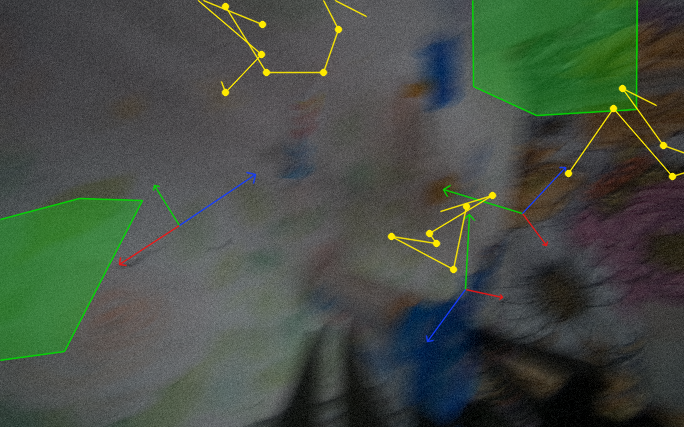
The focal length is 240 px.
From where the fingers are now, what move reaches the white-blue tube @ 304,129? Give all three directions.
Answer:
Left by 1.1 inches, up by 1.8 inches, forward by 6.9 inches
